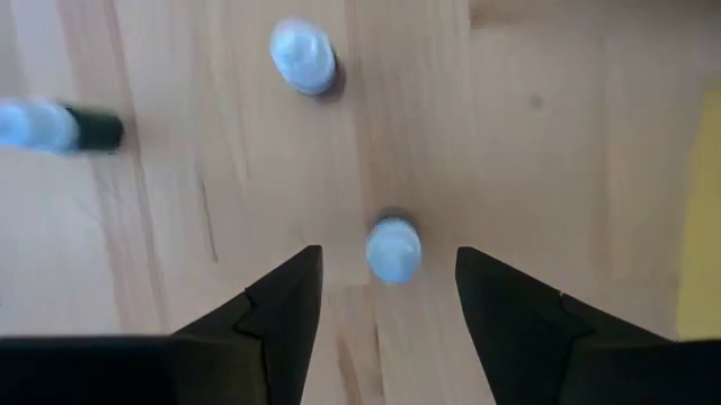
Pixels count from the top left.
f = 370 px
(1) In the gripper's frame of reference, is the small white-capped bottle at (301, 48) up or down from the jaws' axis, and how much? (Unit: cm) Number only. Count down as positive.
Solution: -6.0
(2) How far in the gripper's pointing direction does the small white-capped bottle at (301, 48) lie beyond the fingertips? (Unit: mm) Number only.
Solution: 17
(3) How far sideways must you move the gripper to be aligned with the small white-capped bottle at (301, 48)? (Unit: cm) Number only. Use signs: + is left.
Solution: 2.7
